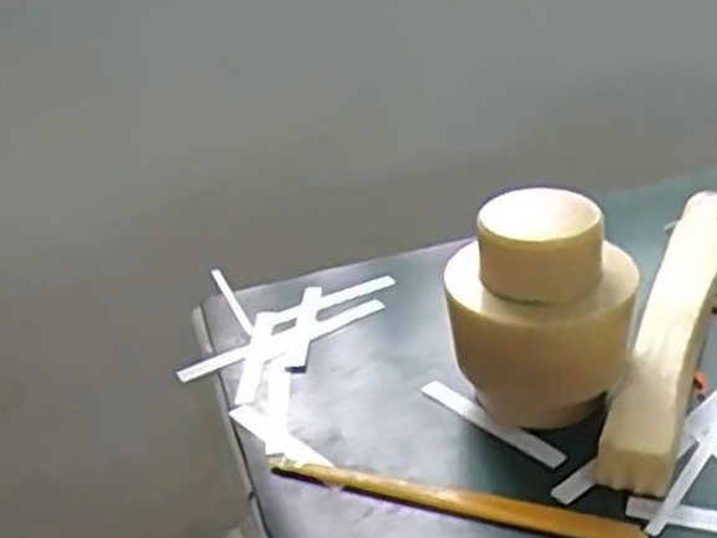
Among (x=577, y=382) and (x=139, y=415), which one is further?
(x=139, y=415)

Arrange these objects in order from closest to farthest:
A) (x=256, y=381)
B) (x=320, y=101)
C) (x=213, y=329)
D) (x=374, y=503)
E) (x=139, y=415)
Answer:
(x=374, y=503), (x=256, y=381), (x=213, y=329), (x=320, y=101), (x=139, y=415)

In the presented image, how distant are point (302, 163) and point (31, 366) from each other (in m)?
0.42

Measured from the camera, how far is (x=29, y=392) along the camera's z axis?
119.0cm

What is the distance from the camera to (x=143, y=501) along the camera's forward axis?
4.215ft

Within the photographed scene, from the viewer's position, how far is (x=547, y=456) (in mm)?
555

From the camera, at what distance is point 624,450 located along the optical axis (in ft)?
1.68

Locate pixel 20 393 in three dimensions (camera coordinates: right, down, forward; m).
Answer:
(-0.428, 0.158, 1.199)

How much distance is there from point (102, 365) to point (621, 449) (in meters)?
0.82

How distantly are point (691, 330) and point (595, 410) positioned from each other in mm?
104

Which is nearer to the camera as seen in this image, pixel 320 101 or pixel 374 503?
pixel 374 503

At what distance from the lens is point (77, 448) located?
122.5cm

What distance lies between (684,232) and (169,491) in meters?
0.83

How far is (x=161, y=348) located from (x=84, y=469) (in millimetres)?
207

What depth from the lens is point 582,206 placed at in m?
0.57

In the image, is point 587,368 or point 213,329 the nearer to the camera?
point 587,368

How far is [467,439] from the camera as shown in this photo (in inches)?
23.09

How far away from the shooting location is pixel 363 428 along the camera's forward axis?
0.59m

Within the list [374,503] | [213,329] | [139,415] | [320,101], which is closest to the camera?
[374,503]

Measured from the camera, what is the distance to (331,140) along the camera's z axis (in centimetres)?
124.5

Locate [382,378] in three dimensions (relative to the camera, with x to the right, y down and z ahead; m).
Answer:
(0.016, 0.074, 0.640)

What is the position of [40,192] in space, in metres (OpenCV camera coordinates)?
(-0.339, -0.081, 1.006)

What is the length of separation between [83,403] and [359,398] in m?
0.71
